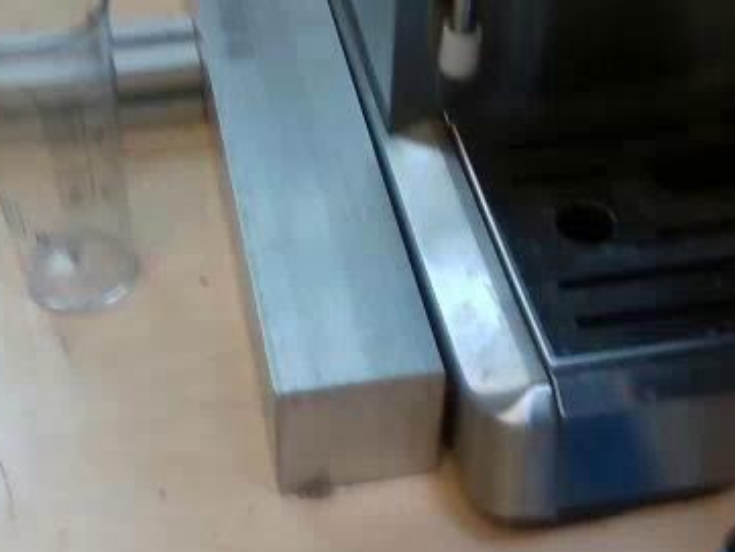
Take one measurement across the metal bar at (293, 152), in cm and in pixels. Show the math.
True size ≈ 5.0 cm
Edges: (224, 166), (368, 139)
Size in the image = √((368 - 224)² + (166 - 139)²) = 147 px
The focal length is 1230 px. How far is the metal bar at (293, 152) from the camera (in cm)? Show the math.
Distance from the camera = focal length · true size / size in the image = 1230 · 5.0 / 147 = 41.8 cm
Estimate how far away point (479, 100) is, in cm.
41.3
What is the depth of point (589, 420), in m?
0.345
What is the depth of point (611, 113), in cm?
41.5
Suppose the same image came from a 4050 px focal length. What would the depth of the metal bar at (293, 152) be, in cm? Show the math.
Distance from the camera = focal length · true size / size in the image = 4050 · 5.0 / 147 = 137.8 cm
